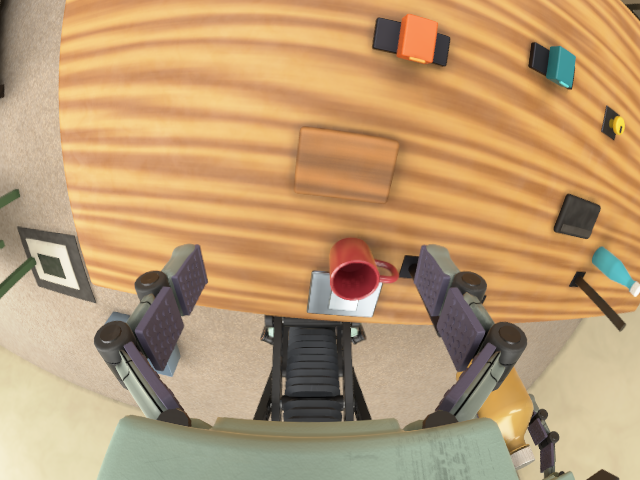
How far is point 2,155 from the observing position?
964 mm

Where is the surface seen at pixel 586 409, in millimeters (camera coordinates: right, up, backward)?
(2183, -1388, -1360)

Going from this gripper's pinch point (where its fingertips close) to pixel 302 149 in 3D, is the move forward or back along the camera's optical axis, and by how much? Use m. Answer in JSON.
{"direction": "forward", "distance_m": 0.212}

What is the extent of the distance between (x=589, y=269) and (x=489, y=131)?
1.580 ft

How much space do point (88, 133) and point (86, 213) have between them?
0.479 ft

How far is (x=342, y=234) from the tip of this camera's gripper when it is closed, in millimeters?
293

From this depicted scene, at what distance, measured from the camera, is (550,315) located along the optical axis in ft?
1.79

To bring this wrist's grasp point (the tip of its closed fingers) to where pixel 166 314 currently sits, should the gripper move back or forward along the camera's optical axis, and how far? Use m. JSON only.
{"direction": "back", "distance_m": 0.043}

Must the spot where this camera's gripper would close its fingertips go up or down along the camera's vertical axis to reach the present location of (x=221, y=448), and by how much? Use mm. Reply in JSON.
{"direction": "down", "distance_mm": 25}

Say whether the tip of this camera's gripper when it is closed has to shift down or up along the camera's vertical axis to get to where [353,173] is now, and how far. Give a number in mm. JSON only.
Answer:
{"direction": "up", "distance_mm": 97}

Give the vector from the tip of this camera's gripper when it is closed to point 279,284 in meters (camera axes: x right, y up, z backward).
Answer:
(-0.062, -0.062, -0.332)

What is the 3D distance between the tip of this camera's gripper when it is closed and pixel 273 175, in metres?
0.27

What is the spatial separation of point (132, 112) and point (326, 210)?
32.3 centimetres

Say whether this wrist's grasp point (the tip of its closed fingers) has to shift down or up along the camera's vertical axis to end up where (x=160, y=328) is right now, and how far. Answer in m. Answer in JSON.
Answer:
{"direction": "down", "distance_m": 0.021}

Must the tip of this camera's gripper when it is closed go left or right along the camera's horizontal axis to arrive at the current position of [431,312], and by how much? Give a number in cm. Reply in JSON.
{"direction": "right", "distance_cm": 5.5}

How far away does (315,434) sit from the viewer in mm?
47

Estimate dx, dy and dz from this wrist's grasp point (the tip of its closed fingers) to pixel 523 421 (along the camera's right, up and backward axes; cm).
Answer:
(20.5, -16.8, -5.8)

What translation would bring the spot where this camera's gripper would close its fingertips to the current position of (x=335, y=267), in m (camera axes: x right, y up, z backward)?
(0.025, -0.025, -0.238)

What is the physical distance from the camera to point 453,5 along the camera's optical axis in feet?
0.88

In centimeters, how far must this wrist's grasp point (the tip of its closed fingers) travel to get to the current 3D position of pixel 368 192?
26.1
